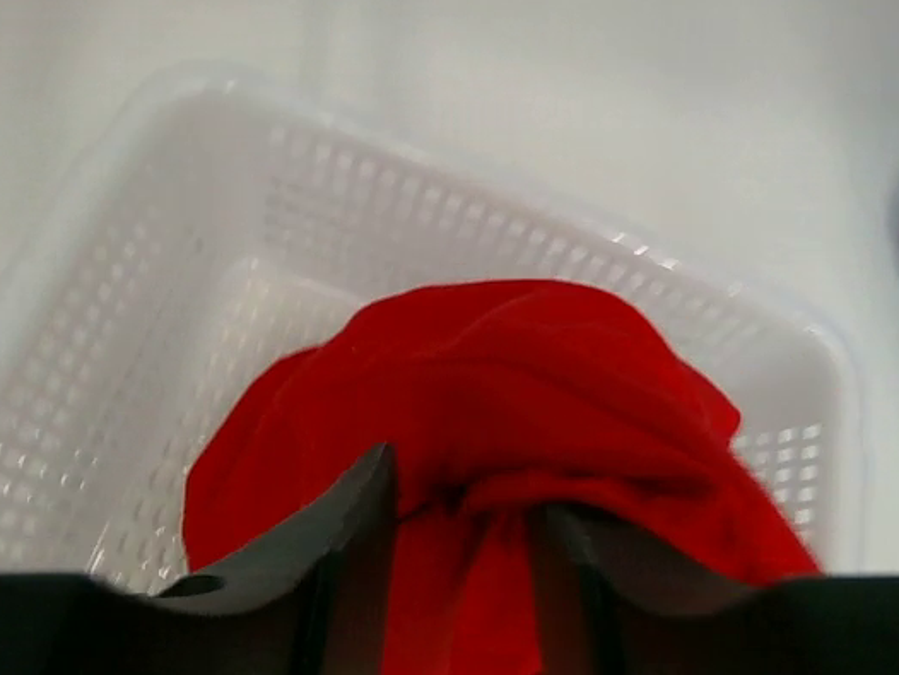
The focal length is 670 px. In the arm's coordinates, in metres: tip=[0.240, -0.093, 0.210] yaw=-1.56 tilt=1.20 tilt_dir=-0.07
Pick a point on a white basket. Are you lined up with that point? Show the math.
White basket: pixel (236, 216)
Where the gripper would land if lowered vertically: (460, 466)
Gap right in the picture ≈ -0.080 m
Gap up in the picture ≈ 0.154 m
Picture right, in the arm's axes = (cos(yaw), sin(yaw)) = (cos(-1.56), sin(-1.56)) = (0.011, -1.000)
Picture up, in the arm's axes = (-sin(yaw), cos(yaw)) = (1.000, 0.011)
Move = gap right * picture right + gap up * picture up = -0.080 * (0.011, -1.000) + 0.154 * (1.000, 0.011) = (0.153, 0.082) m
Goal = tip + move = (0.240, -0.093) + (0.153, 0.082) = (0.393, -0.011) m
Length of the move = sqrt(0.153^2 + 0.082^2) = 0.174 m
Lined up (within 0.02 m)? 0.174 >= 0.02, so no
